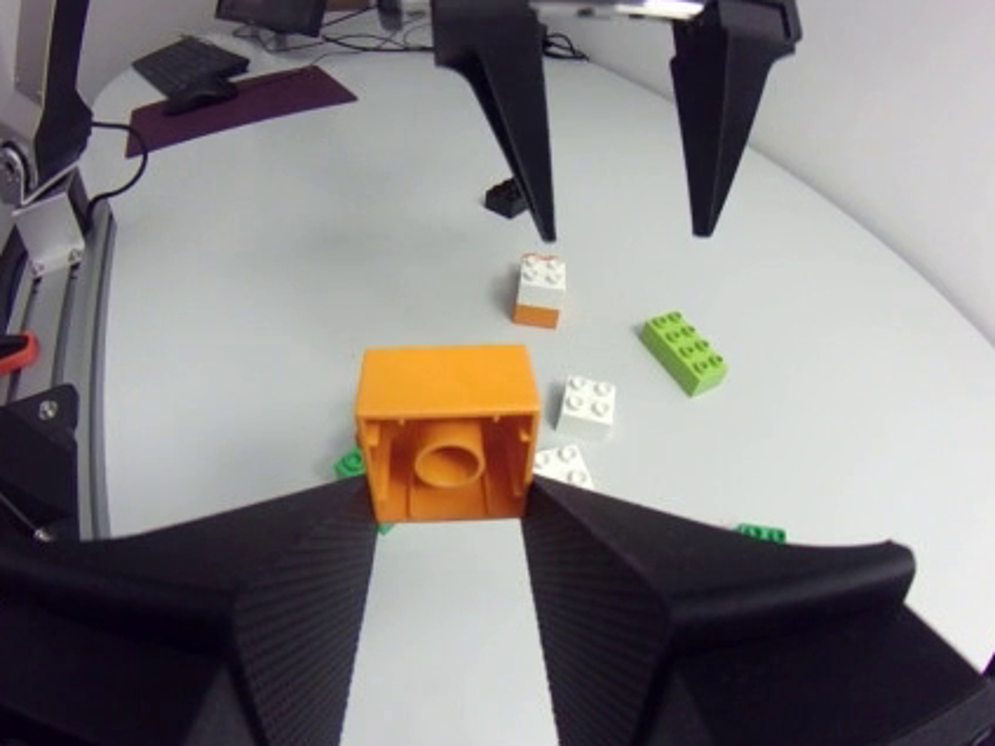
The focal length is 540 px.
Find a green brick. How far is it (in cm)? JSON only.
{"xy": [679, 348], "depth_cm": 35.0}
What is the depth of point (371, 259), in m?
0.44
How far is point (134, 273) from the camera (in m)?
0.41
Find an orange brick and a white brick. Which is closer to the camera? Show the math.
Orange brick: at (444, 404), depth: about 8.9 cm
White brick: at (585, 418), depth: about 30.4 cm
Compare the depths: 8.9 < 30.4
Closer: orange brick
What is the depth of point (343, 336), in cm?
37.1
